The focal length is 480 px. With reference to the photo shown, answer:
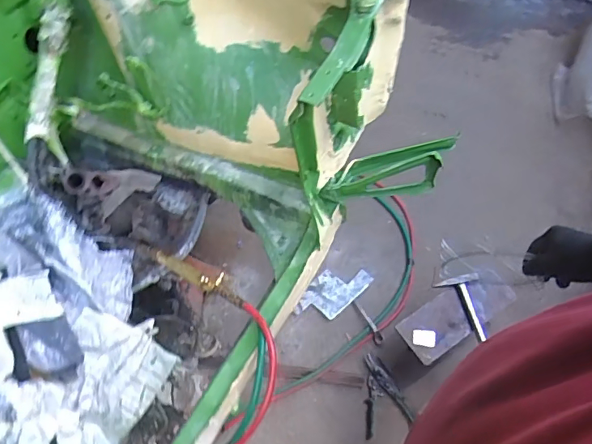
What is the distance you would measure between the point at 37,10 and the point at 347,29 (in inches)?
23.70

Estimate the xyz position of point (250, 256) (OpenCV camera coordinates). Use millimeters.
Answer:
(-163, 123, 1712)

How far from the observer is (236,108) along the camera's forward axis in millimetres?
968

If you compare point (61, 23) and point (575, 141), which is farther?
point (575, 141)

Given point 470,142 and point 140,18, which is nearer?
point 140,18

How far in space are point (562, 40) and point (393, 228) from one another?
4.329 ft

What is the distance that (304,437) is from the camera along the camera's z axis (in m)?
1.375

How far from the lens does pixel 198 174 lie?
1064 millimetres

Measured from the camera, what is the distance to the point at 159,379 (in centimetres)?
107.4

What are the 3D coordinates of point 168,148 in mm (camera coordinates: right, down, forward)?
(-292, -167, 1086)

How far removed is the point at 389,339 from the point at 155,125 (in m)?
0.950

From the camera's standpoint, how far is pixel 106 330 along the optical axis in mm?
989

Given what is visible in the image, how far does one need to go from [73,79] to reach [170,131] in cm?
23.6

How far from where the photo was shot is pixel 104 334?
99.1 cm

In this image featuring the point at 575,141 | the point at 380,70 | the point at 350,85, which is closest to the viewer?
the point at 350,85

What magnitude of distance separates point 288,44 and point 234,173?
0.290 m

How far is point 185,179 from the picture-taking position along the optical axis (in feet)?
3.634

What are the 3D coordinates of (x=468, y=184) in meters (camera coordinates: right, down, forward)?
(0.644, -0.141, 1.819)

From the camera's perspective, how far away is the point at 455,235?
5.803 feet

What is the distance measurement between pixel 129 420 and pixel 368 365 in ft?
2.398

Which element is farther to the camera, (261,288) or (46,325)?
(261,288)

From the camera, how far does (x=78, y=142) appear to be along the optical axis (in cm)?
119.7

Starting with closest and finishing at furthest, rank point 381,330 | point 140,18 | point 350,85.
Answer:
point 350,85, point 140,18, point 381,330
